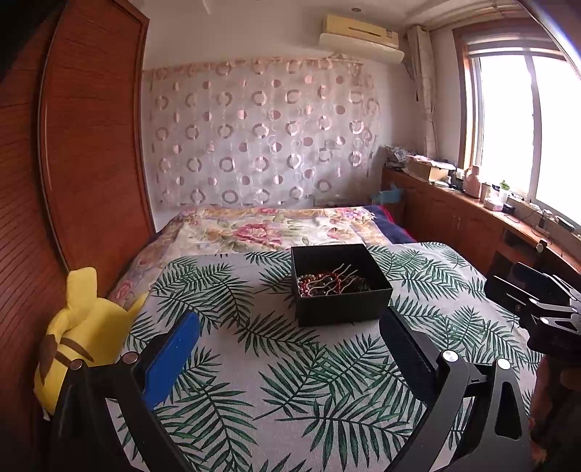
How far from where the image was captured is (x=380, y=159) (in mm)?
2091

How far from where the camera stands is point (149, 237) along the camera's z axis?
116.1 cm

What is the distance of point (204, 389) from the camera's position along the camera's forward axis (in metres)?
0.199

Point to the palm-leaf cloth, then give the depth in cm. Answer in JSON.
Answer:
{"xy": [276, 385], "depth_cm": 21.2}

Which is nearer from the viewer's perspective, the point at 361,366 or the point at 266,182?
the point at 361,366

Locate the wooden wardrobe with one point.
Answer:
(91, 145)

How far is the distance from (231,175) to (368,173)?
1.378 m

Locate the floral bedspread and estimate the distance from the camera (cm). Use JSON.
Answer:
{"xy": [261, 229], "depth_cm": 127.3}

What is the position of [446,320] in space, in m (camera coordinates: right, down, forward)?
(0.247, 0.116, 0.274)

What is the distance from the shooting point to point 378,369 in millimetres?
222

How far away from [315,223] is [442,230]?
3.272 feet

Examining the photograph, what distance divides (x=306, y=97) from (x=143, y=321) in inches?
83.65

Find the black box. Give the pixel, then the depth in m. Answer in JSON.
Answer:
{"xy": [340, 307], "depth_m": 0.274}

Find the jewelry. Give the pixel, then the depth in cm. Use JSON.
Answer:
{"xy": [329, 283], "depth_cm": 32.4}

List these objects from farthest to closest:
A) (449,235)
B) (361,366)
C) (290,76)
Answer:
(290,76) > (449,235) > (361,366)

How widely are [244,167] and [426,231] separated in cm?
171.5

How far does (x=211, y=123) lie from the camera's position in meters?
1.736

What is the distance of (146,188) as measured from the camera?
110.7cm

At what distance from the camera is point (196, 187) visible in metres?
2.001

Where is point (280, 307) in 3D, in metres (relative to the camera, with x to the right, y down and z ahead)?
(-0.015, 0.090, 0.323)

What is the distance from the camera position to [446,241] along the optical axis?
1368mm

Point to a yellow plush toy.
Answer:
(82,330)

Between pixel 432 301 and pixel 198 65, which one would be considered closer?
pixel 432 301
